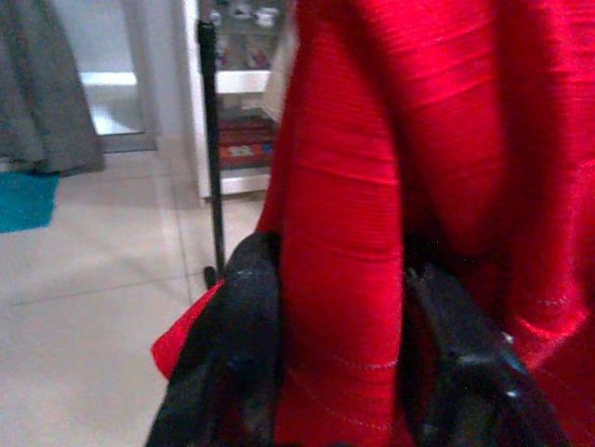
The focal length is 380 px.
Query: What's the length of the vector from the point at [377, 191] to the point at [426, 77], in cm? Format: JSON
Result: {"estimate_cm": 2}
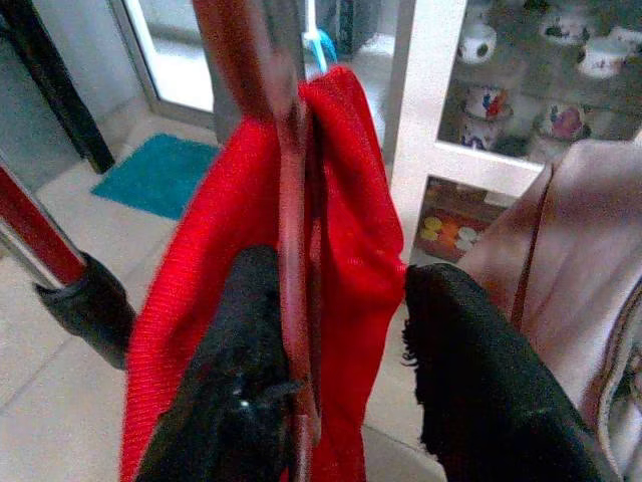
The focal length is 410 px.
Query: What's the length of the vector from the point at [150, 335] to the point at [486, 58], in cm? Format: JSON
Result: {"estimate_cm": 58}
